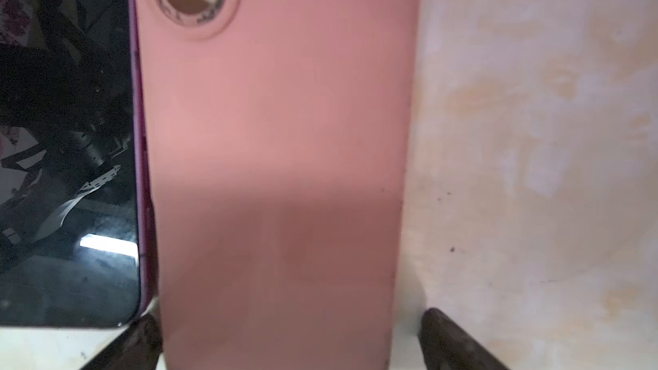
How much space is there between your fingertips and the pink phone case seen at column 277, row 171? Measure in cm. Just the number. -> 5.3
